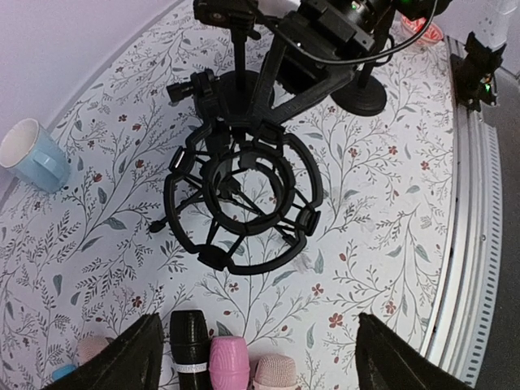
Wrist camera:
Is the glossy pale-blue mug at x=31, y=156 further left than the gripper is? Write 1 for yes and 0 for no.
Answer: 1
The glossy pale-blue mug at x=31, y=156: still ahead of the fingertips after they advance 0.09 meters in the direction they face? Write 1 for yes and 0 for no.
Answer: 1
